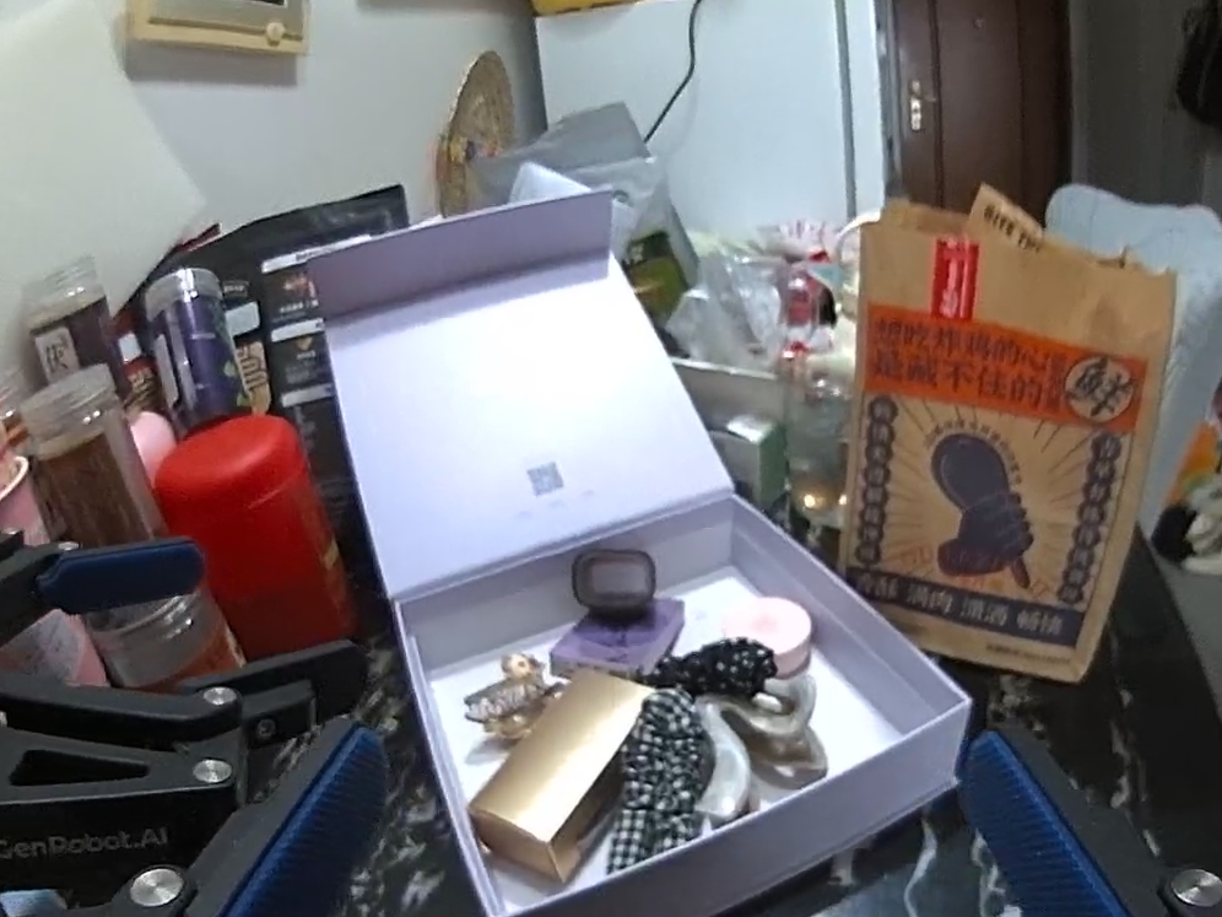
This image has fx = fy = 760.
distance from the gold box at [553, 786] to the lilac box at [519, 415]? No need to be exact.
approx 249 millimeters

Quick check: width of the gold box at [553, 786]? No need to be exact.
49 millimeters, roughly.

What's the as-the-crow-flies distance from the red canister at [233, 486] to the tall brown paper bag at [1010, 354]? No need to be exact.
About 411 millimeters apart.

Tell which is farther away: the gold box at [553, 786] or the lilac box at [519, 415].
The lilac box is the more distant one.

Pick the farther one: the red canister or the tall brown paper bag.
The red canister lies farther out.

